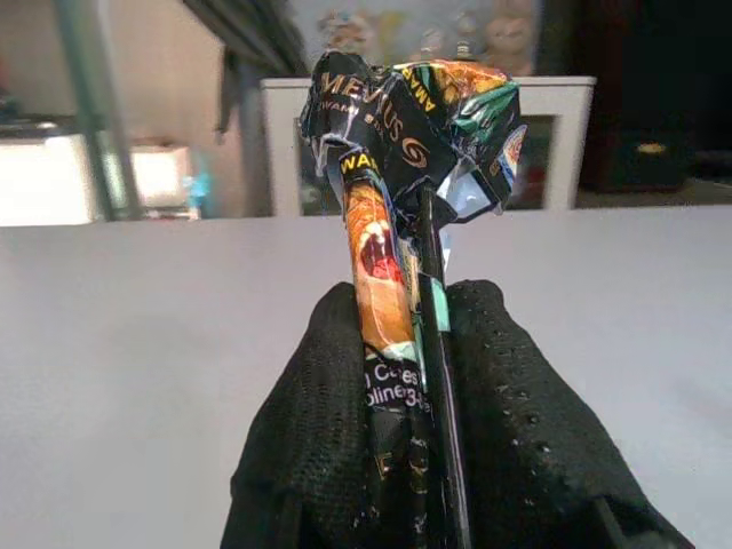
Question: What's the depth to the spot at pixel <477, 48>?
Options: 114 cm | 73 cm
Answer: 114 cm

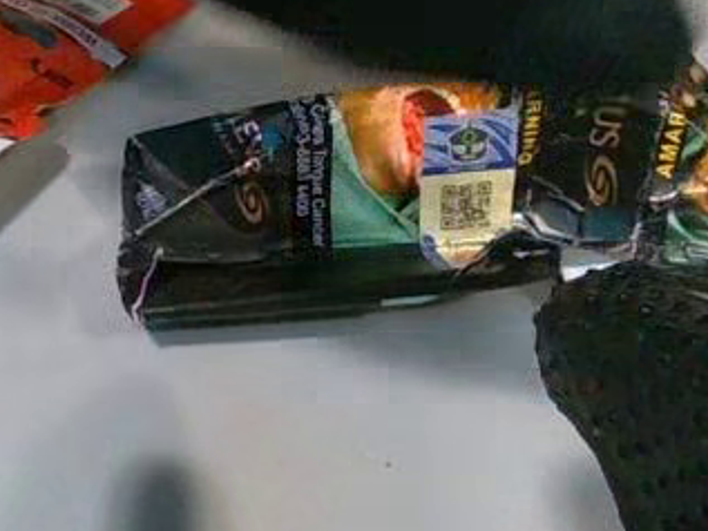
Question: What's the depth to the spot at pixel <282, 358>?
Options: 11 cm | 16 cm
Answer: 16 cm

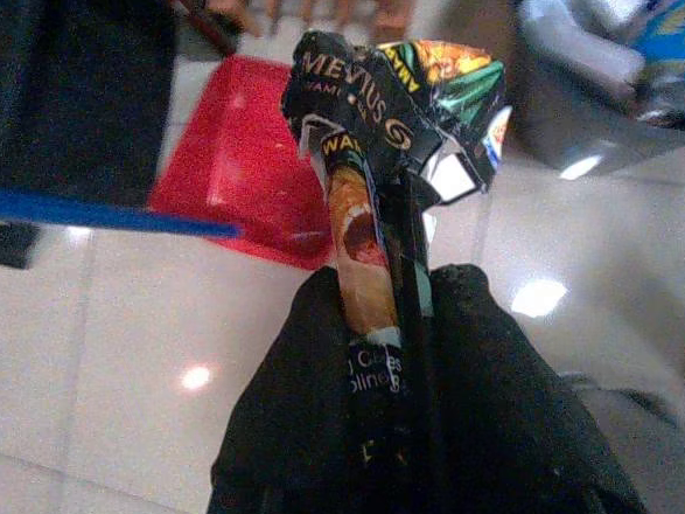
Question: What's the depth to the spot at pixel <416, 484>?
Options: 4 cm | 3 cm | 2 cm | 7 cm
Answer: 7 cm

